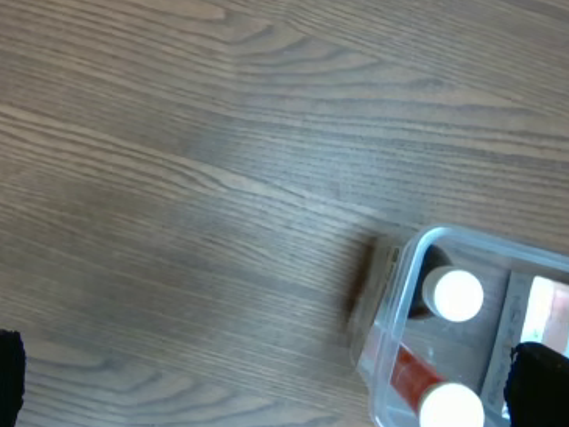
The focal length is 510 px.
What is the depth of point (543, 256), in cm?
41.4
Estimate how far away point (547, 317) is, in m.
0.371
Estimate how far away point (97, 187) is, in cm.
38.5
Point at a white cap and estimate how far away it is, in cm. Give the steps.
Position in the image: (451, 412)
Edge pixels: (418, 416), (484, 416)
Span in the image = 484 − 418 = 66 px
Real span ≈ 3.5 cm
Distance from the camera = focal length × real span / span in the image = 510 × 3.5 / 66 = 27.0 cm
